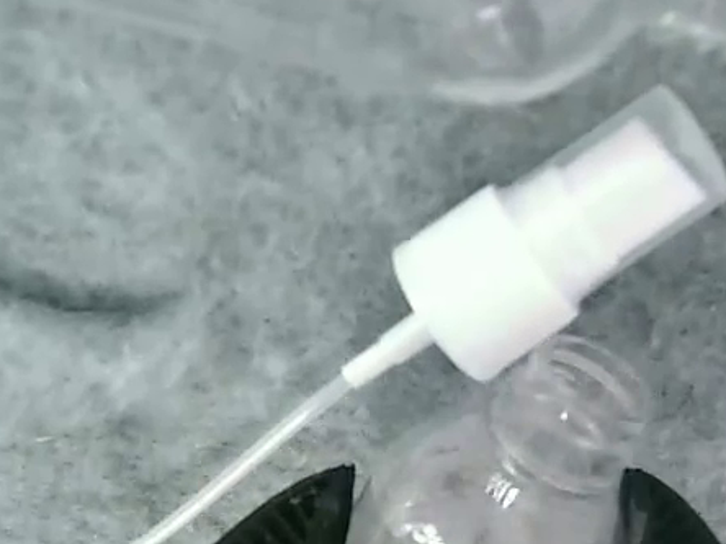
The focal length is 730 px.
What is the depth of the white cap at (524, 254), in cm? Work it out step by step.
Actual size ≈ 2.2 cm
Edges: (481, 191), (570, 321)
Size in the image = √((570 − 481)² + (321 − 191)²) = 158 px
Distance from the camera = focal length × actual size ÷ size in the image = 730 × 2.2 ÷ 158 = 10.2 cm
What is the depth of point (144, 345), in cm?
12.8
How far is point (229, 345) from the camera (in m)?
0.128
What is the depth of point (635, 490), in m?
0.125
